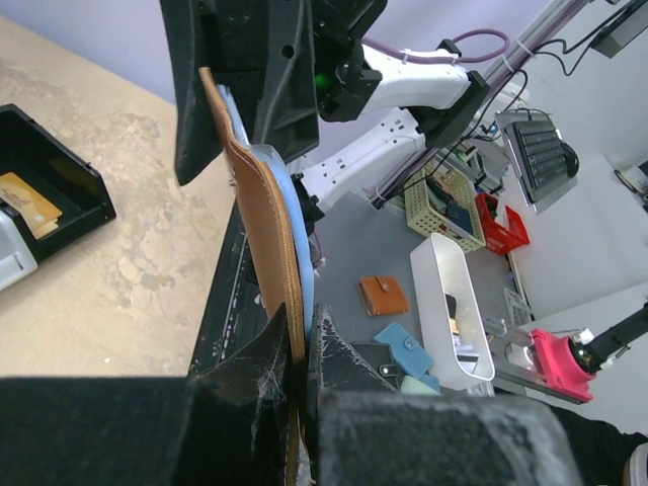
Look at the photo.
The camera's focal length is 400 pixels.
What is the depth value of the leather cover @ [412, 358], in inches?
It's 28.1 inches away.
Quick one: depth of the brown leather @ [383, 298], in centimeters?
That's 77.5 centimeters.
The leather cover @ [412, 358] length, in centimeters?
About 10.5 centimeters.
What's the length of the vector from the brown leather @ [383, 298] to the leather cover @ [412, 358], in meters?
It's about 0.128 meters.
